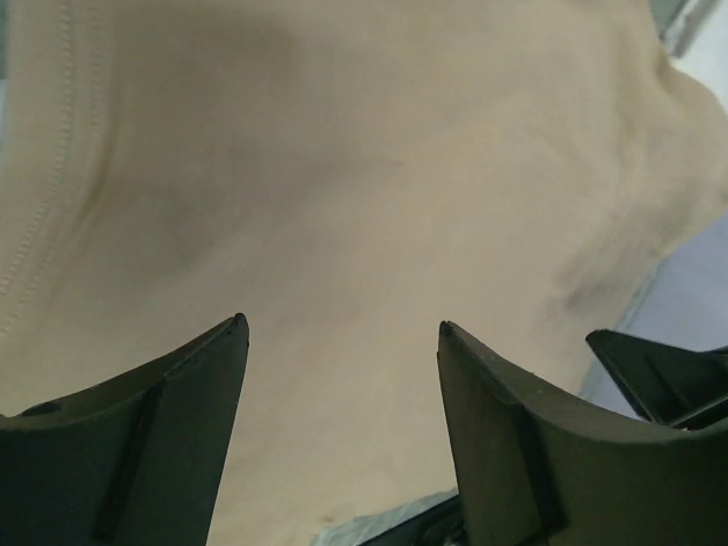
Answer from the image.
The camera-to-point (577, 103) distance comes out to 32.6 cm.
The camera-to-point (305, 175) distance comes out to 21.6 cm.
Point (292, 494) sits 32.6 cm from the camera.
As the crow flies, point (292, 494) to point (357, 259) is 18.7 cm.
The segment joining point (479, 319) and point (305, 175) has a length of 21.8 cm.
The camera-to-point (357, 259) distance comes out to 26.1 cm.
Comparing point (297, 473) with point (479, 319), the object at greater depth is point (479, 319).
